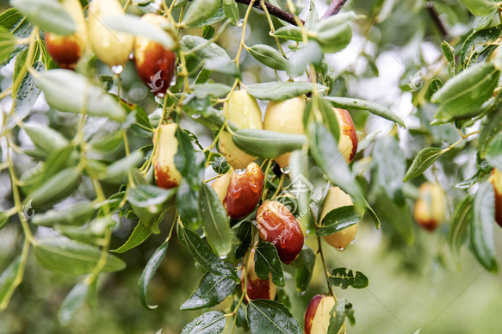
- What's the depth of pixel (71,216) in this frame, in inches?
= 10.4
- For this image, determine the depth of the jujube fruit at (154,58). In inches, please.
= 11.8
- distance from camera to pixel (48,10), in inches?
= 10.5
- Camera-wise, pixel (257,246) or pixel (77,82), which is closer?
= pixel (77,82)
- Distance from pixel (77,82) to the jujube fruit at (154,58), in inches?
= 1.8
